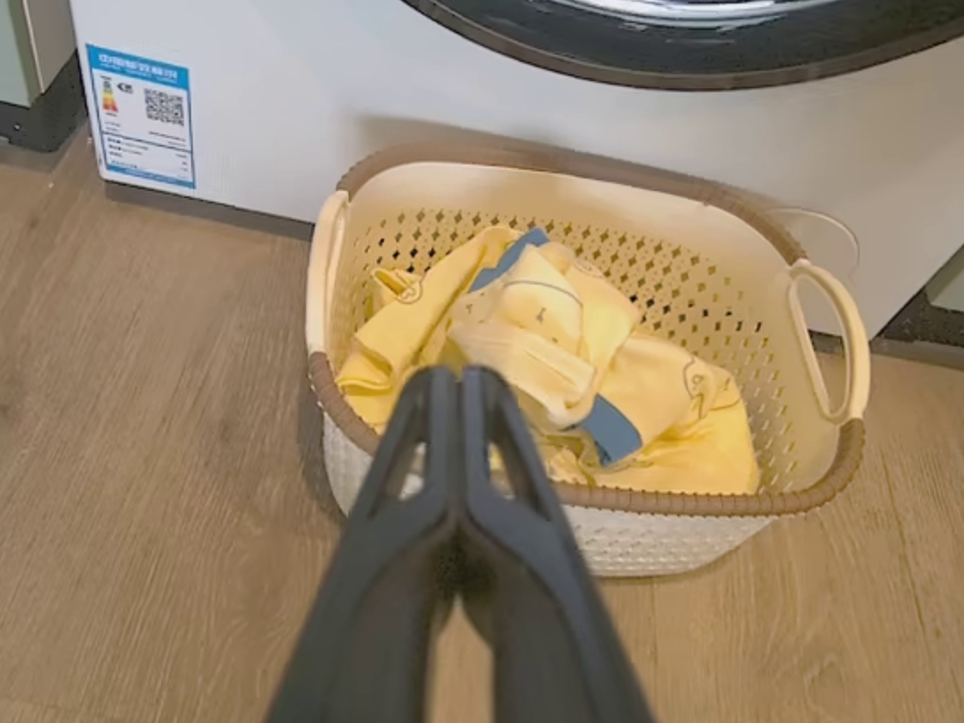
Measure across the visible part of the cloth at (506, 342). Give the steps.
Real span ≈ 21.9 cm
Endpoints: (376, 307), (743, 407)
Span in the image = √((743 - 376)² + (407 - 307)²) = 380 px
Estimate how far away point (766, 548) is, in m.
0.553
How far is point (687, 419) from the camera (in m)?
0.472
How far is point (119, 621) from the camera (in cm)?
46.4
